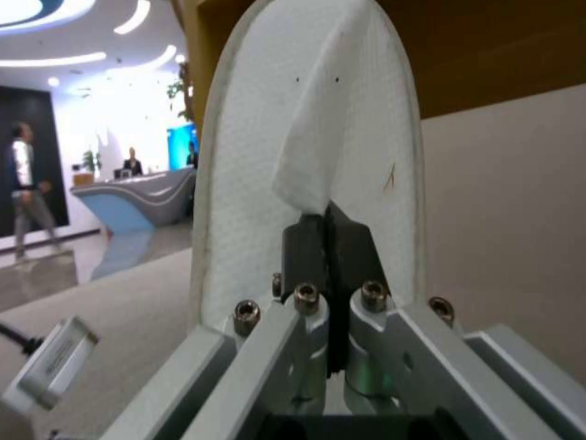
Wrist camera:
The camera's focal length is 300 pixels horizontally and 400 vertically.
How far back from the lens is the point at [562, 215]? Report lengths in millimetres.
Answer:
671
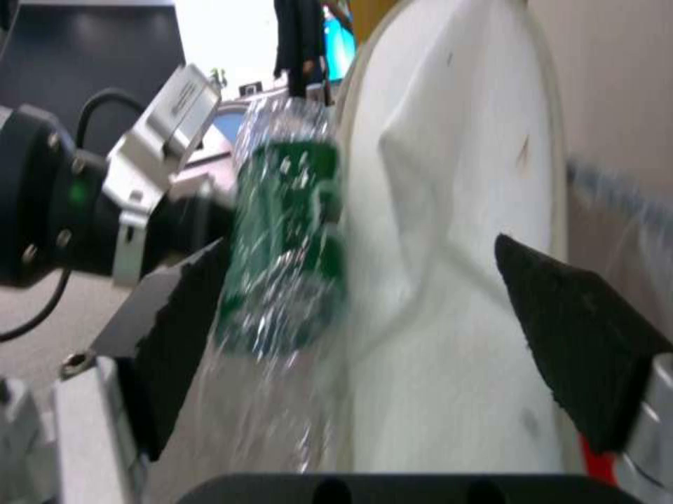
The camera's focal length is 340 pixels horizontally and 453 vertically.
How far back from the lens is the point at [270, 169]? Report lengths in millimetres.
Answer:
157
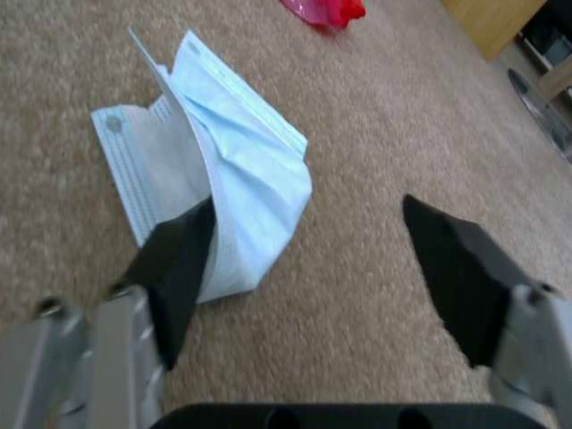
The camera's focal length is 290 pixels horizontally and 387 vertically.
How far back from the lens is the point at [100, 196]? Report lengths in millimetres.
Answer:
140
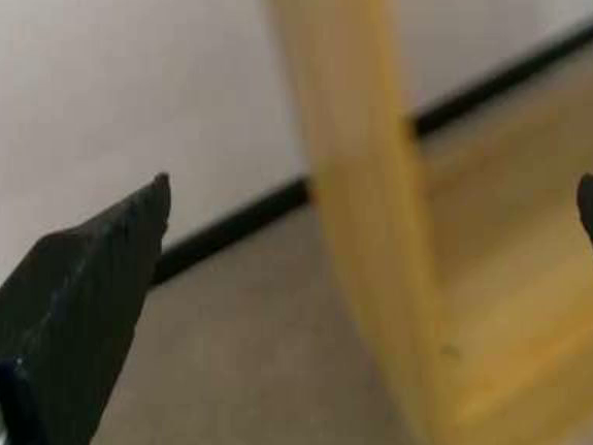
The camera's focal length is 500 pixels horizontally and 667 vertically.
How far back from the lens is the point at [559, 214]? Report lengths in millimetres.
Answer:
585
